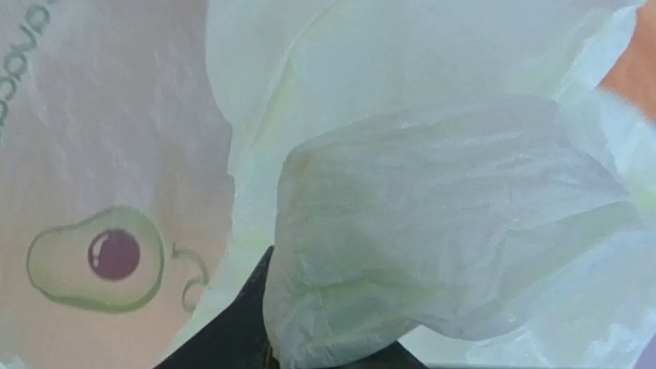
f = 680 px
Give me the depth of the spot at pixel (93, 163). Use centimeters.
29.6 centimeters
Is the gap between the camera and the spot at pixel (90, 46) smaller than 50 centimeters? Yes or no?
yes
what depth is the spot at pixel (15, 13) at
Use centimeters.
26.8 centimeters
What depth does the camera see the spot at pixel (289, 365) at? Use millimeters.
82 millimeters
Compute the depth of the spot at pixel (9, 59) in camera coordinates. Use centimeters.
27.2 centimeters
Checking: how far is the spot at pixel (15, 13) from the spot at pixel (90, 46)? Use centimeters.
3.3 centimeters
